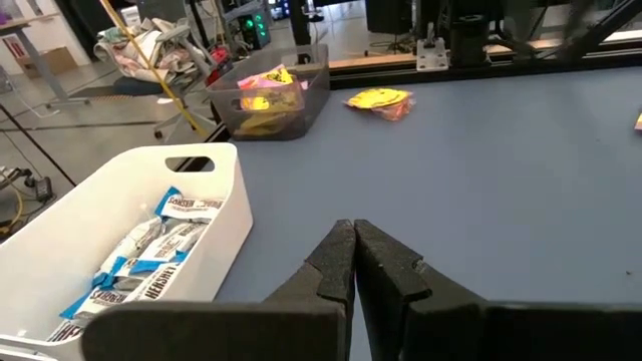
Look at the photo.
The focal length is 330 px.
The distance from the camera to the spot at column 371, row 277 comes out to 83 mm.
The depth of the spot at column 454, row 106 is 457 mm.
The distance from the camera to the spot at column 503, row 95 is 459 mm.
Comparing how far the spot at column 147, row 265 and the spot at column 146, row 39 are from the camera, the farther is the spot at column 146, row 39.
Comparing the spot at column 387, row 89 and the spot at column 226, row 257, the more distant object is the spot at column 387, row 89.
